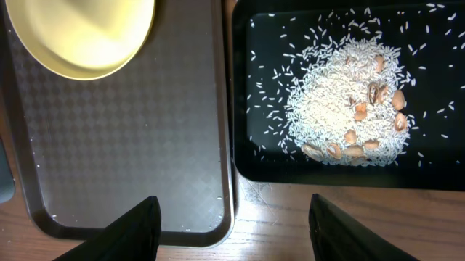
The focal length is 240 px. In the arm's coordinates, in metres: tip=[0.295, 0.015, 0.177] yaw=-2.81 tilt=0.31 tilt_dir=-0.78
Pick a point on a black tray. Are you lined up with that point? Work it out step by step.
Black tray: at (437, 90)
Where the gripper would land: (254, 136)
Error right in the picture ~ 0.186 m
Error up in the picture ~ 0.053 m
Picture right, in the arm's axes = (cos(yaw), sin(yaw)) = (cos(-2.81), sin(-2.81)) = (-0.946, -0.326)
Picture up, in the arm's axes = (-sin(yaw), cos(yaw)) = (0.326, -0.946)
Move = error right * picture right + error up * picture up = 0.186 * (-0.946, -0.326) + 0.053 * (0.326, -0.946) = (-0.159, -0.111) m
Target = tip + move = (0.295, 0.015) + (-0.159, -0.111) = (0.136, -0.096) m
Distance to move = sqrt((-0.159)**2 + (-0.111)**2) = 0.194 m
Lined up (within 0.02 m)? 0.194 >= 0.02, so no
